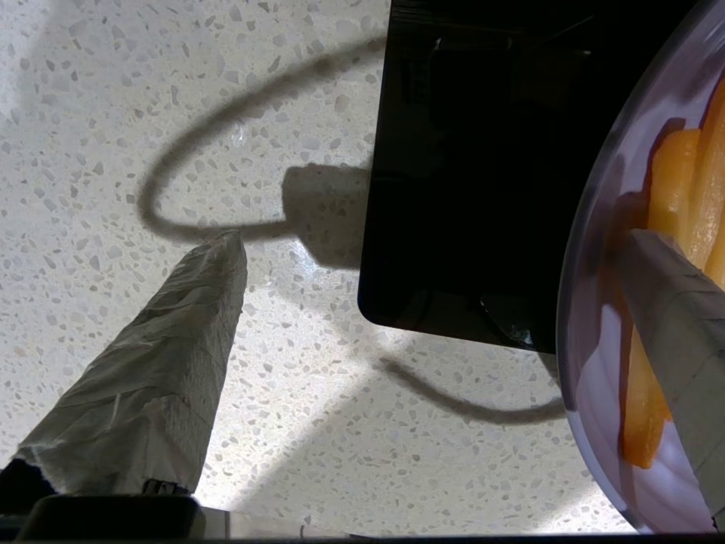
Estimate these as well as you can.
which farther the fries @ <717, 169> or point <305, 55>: Point <305, 55>.
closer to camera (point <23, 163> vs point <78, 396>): Point <78, 396>.
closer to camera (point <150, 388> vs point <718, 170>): Point <150, 388>.
